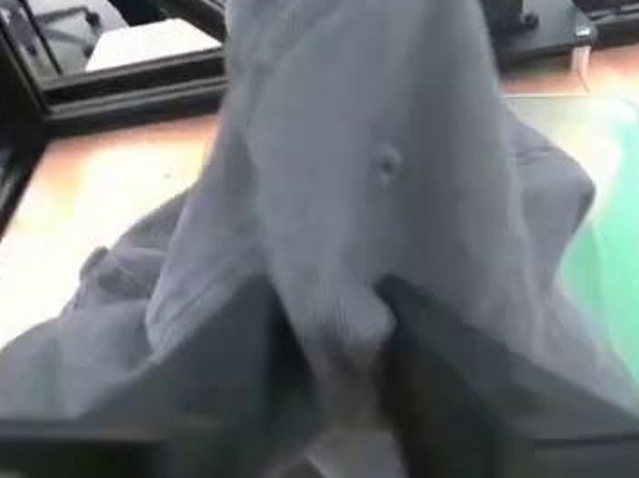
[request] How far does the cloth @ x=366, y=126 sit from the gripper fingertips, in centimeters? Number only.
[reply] 3.5
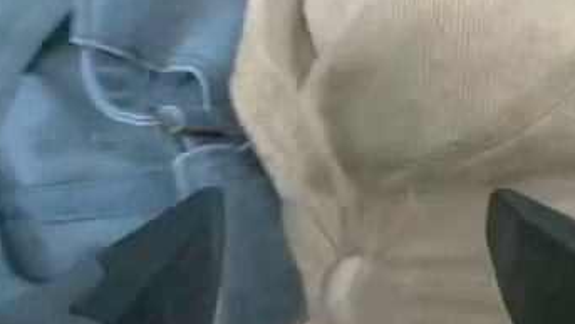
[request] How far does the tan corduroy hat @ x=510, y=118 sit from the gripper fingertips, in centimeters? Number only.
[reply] 3.6
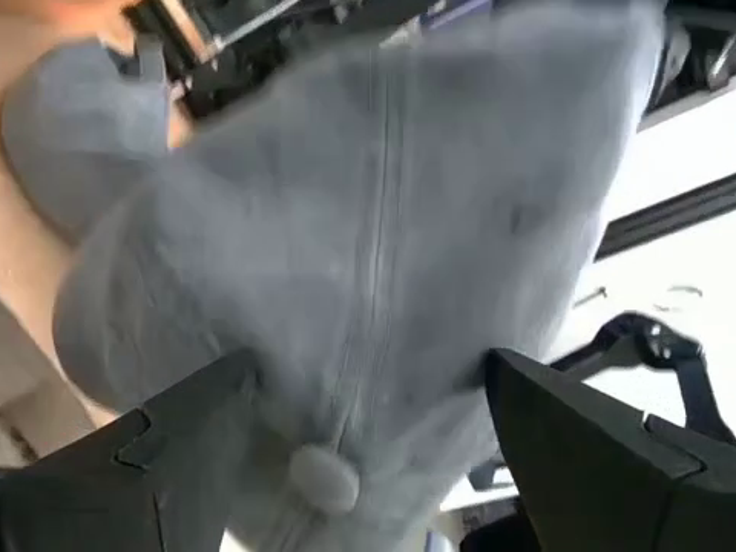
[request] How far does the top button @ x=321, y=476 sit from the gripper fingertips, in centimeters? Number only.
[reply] 2.4
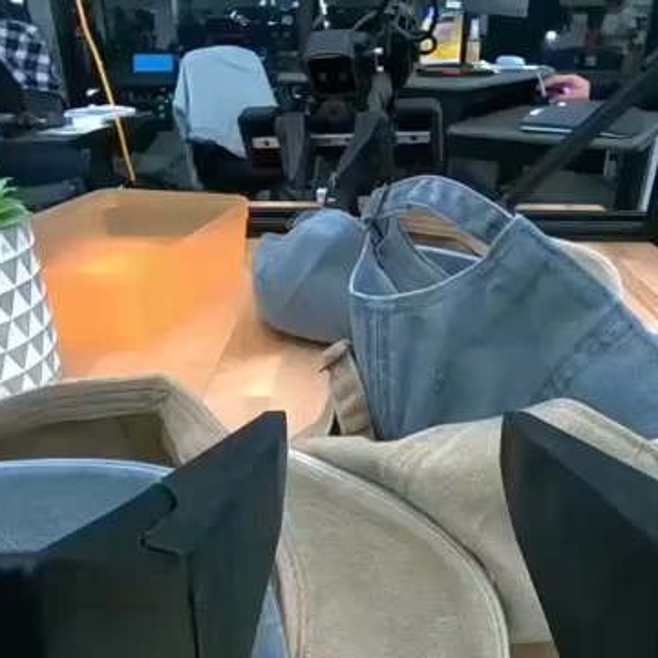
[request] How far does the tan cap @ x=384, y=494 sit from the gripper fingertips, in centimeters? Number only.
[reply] 10.6
